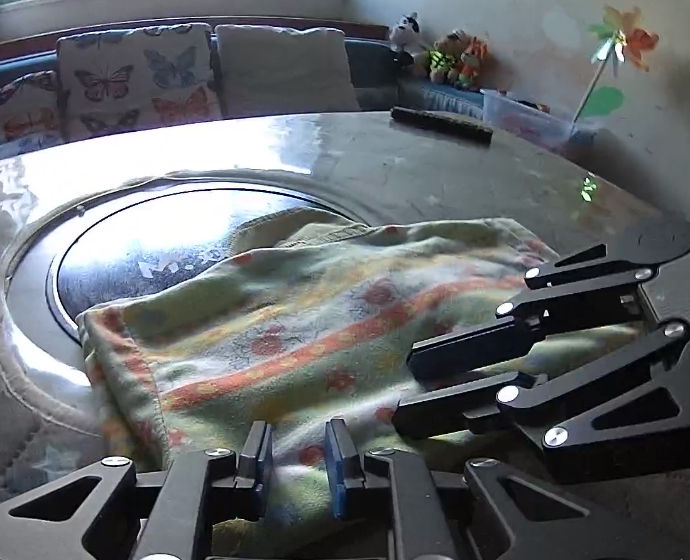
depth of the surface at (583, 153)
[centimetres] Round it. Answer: 156 centimetres
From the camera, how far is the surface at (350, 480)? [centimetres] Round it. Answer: 11 centimetres
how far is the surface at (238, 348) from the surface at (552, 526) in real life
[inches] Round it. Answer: 6 inches
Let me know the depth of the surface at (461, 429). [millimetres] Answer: 165 millimetres
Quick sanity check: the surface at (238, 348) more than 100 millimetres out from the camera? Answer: yes
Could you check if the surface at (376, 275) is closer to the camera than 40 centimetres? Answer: yes
